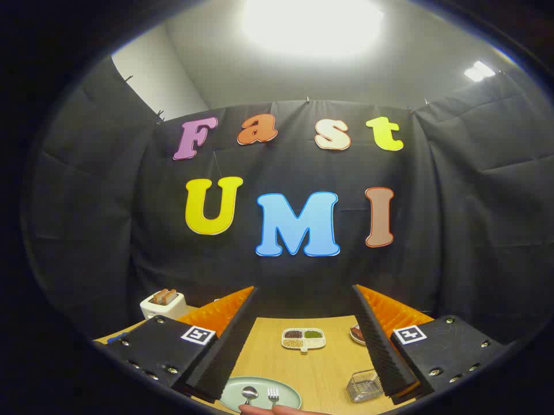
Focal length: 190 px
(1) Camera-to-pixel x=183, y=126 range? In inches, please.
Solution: 34.2 inches
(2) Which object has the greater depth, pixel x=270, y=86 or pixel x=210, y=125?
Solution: pixel x=270, y=86
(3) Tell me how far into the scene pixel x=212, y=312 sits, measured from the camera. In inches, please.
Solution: 4.0 inches
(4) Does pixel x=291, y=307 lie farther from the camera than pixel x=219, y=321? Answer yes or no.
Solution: yes
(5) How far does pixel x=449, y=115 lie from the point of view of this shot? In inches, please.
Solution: 19.9 inches
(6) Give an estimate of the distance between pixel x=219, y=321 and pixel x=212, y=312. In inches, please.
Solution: 0.5 inches
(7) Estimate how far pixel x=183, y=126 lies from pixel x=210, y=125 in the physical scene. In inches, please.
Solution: 7.6 inches
